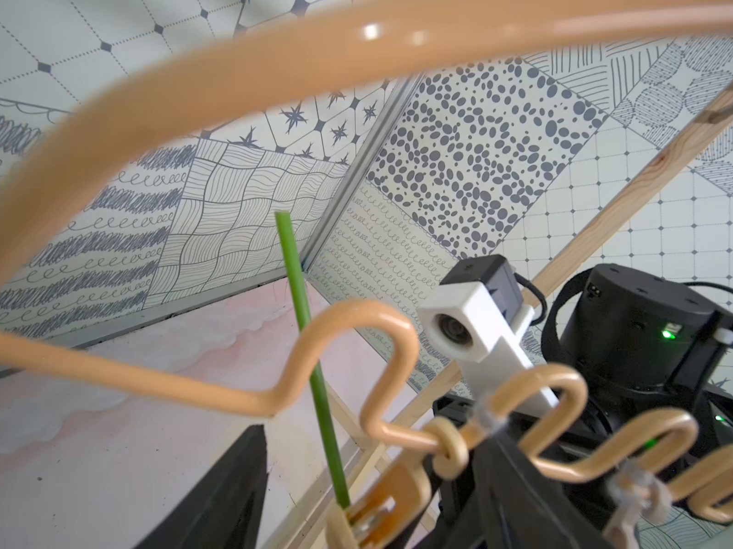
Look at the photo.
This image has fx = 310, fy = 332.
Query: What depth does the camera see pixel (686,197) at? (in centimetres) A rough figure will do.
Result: approximately 48 cm
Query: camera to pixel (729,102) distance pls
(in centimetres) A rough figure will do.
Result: approximately 25 cm
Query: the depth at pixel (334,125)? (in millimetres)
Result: approximately 551 mm
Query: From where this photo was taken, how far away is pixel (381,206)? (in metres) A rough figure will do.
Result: approximately 0.72 m
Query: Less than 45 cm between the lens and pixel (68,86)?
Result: yes
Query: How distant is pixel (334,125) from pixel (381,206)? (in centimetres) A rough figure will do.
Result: approximately 22 cm
